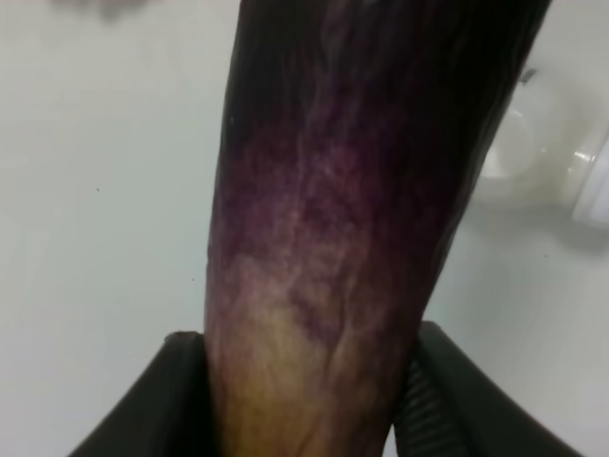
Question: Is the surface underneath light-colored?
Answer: Yes, it's whitish.

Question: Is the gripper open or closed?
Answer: Closed around an object

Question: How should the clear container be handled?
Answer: Grip it gently around its sides so it doesn't get crushed or roll away.

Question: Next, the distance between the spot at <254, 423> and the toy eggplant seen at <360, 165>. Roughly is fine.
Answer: around 0.04 m

